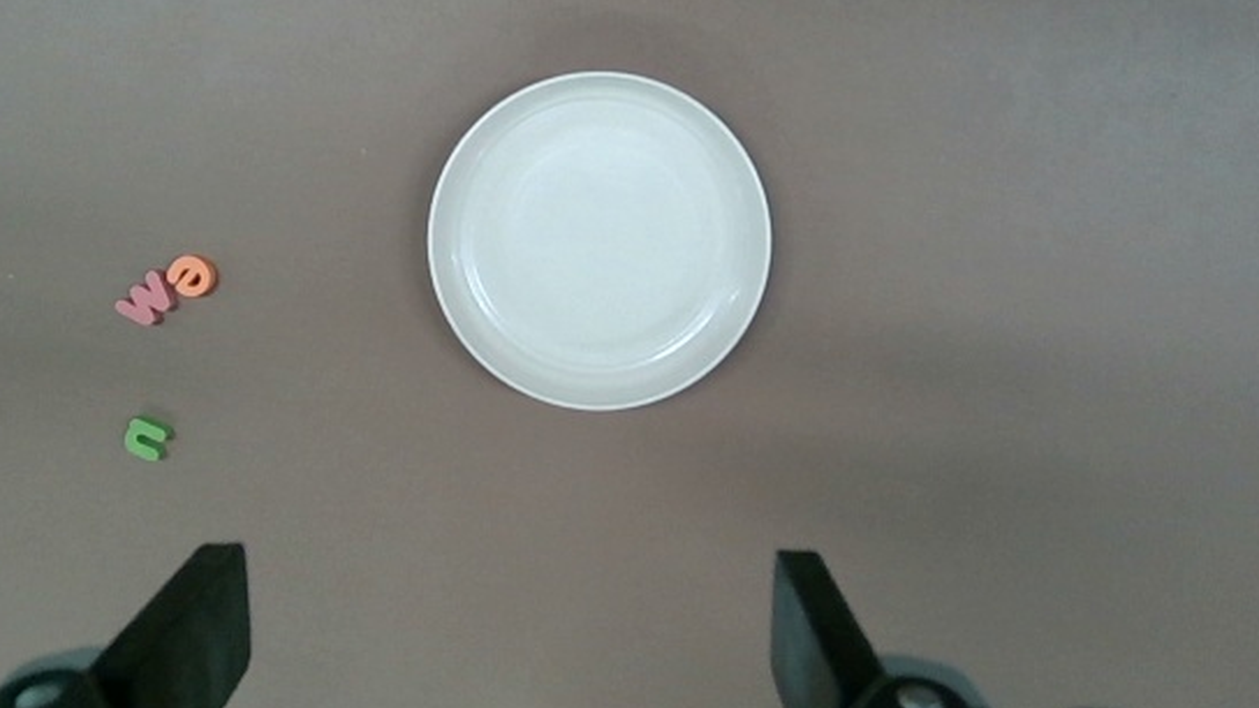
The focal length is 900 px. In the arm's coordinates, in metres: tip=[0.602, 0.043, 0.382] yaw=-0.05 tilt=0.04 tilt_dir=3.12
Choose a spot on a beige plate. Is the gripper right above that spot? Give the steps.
Beige plate: pixel (600, 239)
Spot straight below the gripper: (577, 269)
Gap right in the picture: about 0.014 m
Gap up in the picture: about 0.019 m
Picture right, in the arm's axes = (cos(yaw), sin(yaw)) = (cos(-0.05), sin(-0.05)) = (0.999, -0.050)
Picture up, in the arm's axes = (-sin(yaw), cos(yaw)) = (0.050, 0.999)
Move = gap right * picture right + gap up * picture up = 0.014 * (0.999, -0.050) + 0.019 * (0.050, 0.999) = (0.015, 0.018) m
New position = tip + move = (0.602, 0.043) + (0.015, 0.018) = (0.617, 0.061) m
Distance to move = sqrt(0.015^2 + 0.018^2) = 0.023 m
Lined up (within 0.02 m)? 0.023 >= 0.02, so no
